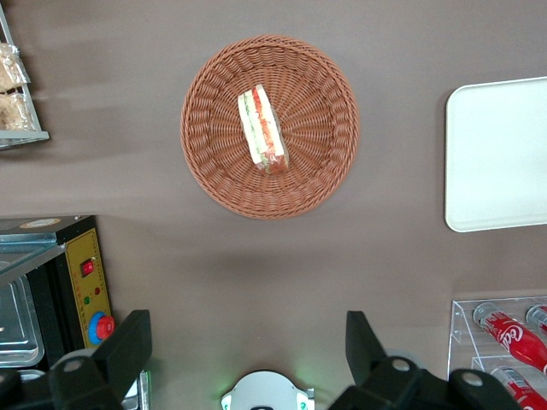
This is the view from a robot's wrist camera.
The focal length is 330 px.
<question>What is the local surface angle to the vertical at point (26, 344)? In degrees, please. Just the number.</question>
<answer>83</answer>
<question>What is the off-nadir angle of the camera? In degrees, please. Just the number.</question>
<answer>13</answer>
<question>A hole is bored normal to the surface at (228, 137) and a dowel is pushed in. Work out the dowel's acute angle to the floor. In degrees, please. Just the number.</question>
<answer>90</answer>
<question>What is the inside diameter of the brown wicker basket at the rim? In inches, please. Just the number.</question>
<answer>10.8</answer>
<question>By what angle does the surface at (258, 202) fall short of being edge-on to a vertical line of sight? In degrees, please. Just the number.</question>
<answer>39</answer>
